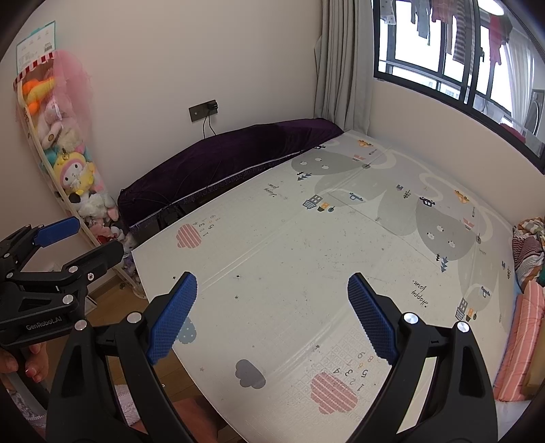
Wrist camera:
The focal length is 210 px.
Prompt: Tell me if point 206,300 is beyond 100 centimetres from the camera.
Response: Nope

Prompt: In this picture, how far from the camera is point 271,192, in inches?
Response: 39.9 inches

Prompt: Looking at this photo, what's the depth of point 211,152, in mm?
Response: 1026 millimetres

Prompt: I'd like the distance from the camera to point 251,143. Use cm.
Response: 111.1 centimetres

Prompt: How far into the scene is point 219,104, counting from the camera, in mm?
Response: 1080 millimetres

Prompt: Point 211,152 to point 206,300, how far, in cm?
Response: 73.4 centimetres

